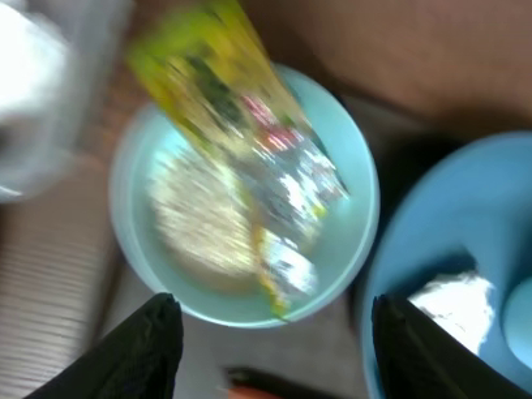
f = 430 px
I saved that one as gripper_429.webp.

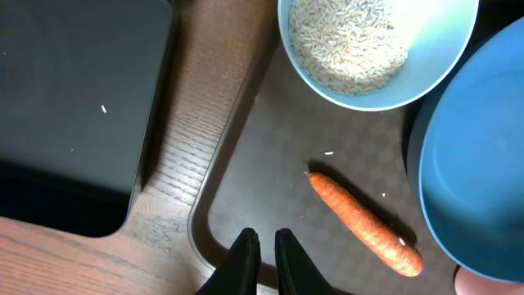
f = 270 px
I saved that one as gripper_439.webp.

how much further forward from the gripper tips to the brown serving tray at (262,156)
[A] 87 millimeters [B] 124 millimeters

B

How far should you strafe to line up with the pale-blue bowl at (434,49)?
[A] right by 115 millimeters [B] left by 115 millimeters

A

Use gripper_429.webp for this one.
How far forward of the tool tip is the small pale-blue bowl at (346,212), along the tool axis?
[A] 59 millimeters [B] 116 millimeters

B

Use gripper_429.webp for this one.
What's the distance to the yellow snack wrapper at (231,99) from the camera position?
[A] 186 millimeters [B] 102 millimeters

A

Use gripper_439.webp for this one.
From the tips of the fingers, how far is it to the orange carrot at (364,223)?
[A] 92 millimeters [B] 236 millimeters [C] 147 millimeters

C

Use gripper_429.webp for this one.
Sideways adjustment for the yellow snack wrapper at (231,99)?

Left by 18 millimeters

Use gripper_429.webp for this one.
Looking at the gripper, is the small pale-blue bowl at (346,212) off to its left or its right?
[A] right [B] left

A

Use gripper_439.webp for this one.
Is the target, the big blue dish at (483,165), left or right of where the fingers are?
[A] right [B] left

A

